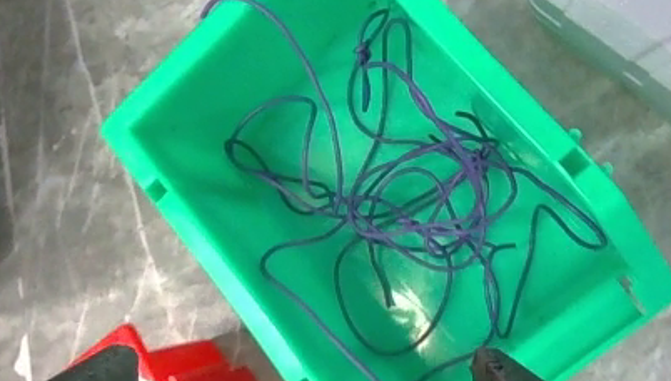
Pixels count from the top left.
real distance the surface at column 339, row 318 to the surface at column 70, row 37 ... 20.1cm.
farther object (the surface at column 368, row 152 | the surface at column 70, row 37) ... The surface at column 70, row 37.
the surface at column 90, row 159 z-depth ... 36.3cm.
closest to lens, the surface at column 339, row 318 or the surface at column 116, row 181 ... The surface at column 339, row 318.
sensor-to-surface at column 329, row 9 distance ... 29.6cm.
